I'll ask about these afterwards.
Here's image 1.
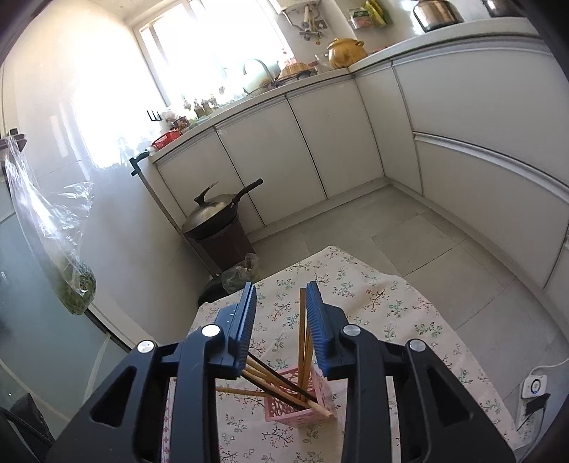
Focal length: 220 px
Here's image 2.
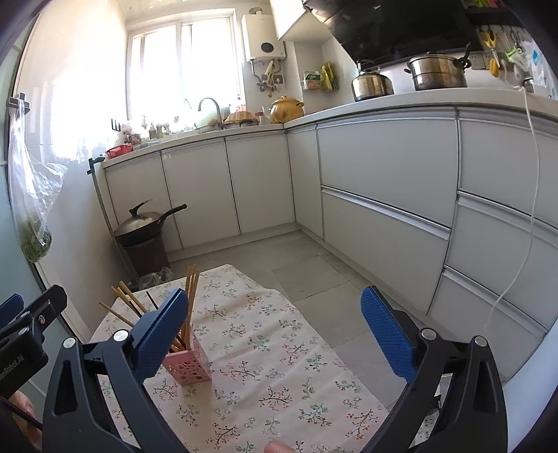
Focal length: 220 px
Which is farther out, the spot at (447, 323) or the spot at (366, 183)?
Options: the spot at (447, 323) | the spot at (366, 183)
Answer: the spot at (366, 183)
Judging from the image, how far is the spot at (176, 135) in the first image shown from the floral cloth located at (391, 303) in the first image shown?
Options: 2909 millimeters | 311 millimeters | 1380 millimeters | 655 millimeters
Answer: 1380 millimeters
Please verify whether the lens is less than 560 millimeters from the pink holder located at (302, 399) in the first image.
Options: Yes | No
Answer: Yes
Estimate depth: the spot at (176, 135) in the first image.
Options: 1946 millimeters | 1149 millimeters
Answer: 1149 millimeters
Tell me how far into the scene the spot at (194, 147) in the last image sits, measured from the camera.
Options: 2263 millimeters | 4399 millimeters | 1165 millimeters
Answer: 1165 millimeters
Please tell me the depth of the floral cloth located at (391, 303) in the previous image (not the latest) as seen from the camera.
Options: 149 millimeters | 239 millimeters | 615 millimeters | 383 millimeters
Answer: 383 millimeters
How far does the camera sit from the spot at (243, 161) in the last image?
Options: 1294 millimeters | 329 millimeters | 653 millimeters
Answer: 1294 millimeters
